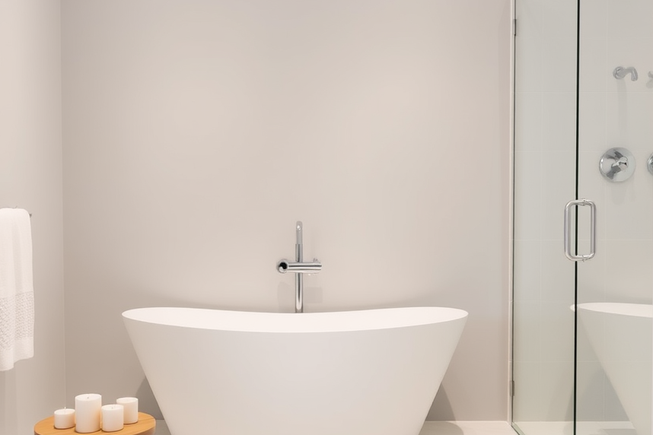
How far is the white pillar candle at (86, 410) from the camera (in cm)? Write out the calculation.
Endpoints: (88, 393), (88, 433)
Real size ≈ 11.3 cm
Size in pixels = 433 - 393 = 40 px
Focal length ≈ 810 px
Distance from the camera = focal length × real size / size in pixels = 810 × 11.3 / 40 = 228.8 cm
